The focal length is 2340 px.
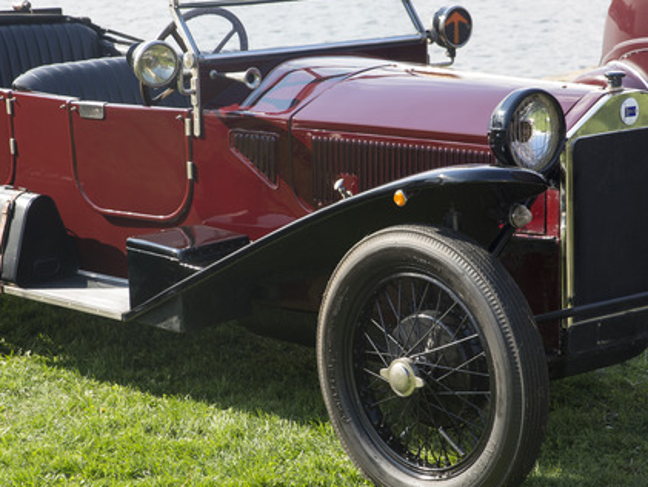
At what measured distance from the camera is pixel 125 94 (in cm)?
1024

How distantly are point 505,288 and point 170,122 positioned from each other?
258cm

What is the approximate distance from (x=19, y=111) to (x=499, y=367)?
3667mm

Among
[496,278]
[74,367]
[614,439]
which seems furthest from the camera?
[74,367]

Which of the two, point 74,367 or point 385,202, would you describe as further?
point 74,367

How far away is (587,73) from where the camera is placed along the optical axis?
12790 millimetres

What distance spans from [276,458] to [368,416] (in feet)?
1.58

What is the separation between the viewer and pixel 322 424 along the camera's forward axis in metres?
7.88

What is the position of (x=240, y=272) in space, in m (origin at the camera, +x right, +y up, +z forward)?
(-0.28, -0.10, 7.84)

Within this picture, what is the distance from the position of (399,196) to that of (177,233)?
175 centimetres

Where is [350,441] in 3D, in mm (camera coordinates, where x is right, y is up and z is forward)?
(79, -594, 7018)

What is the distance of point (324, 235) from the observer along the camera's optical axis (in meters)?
7.50

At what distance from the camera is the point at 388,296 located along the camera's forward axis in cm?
690

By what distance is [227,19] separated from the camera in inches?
348

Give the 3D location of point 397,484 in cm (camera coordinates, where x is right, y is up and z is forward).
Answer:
(21, -70, 679)

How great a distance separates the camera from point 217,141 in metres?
8.32

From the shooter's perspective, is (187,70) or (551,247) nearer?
(551,247)

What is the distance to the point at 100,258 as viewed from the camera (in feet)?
30.0

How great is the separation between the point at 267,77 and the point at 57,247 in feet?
3.95

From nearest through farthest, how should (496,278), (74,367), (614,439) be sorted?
(496,278), (614,439), (74,367)

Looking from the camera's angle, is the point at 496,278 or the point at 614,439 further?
the point at 614,439

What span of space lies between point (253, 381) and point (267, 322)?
1.86 ft

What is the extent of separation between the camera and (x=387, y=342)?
701 cm
